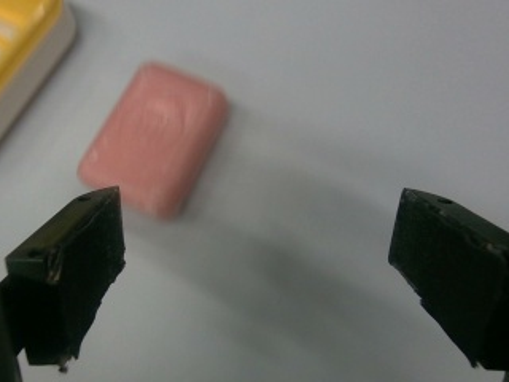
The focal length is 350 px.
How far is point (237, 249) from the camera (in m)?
0.183
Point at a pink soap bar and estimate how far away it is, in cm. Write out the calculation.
Position in the image: (151, 147)
Opposite edges: (109, 114), (203, 161)
Size in pixels = √((203 - 109)² + (161 - 114)²) = 105 px
Actual size ≈ 5.4 cm
Distance from the camera = focal length · actual size / size in pixels = 350 · 5.4 / 105 = 18.0 cm
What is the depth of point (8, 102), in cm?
19.0
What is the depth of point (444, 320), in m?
0.075
